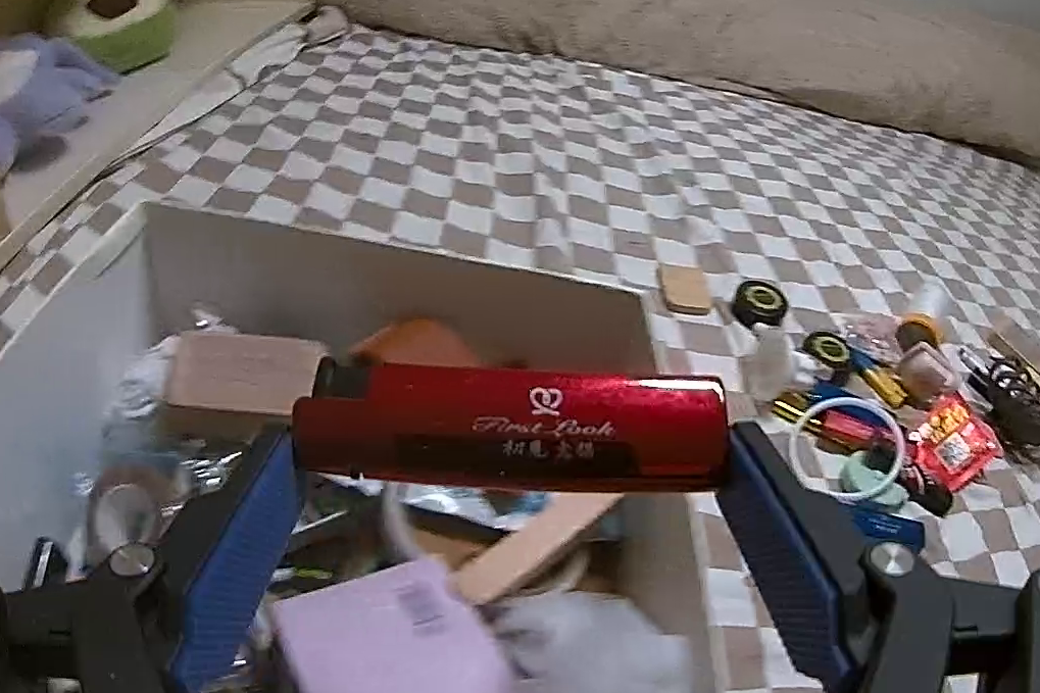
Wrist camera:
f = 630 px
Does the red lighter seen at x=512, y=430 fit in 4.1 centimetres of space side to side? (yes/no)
Yes.
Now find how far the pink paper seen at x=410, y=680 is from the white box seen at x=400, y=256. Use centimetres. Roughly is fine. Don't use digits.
Nineteen centimetres.
